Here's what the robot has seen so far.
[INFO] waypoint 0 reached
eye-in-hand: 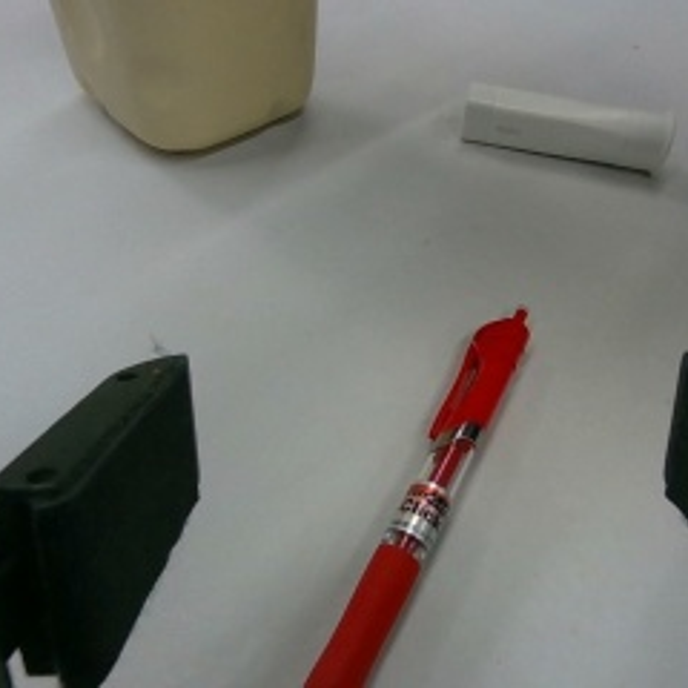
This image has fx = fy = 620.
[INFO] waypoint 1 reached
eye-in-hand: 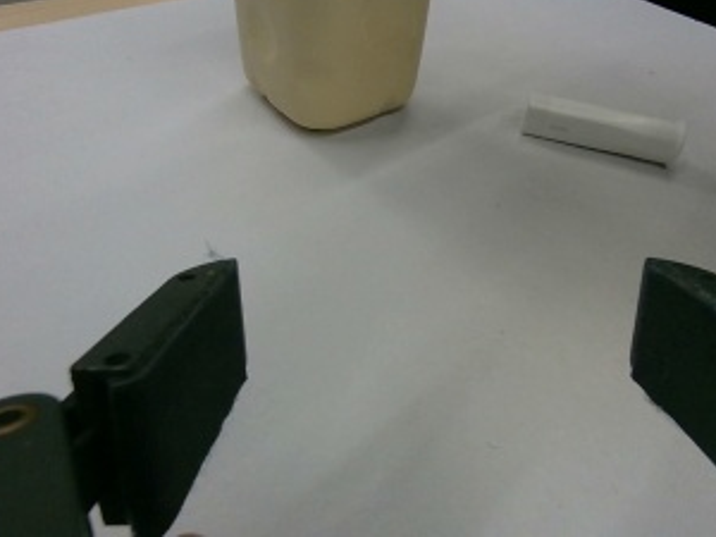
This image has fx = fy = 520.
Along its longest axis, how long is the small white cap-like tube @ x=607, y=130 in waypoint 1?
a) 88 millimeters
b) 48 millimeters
a
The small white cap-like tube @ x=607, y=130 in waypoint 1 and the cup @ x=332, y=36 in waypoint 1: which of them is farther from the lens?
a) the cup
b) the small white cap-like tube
b
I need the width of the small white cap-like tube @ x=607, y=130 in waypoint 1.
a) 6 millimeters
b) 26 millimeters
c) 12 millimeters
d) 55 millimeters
b
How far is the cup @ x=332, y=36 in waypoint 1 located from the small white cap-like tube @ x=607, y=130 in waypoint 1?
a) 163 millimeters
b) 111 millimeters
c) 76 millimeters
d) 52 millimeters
a
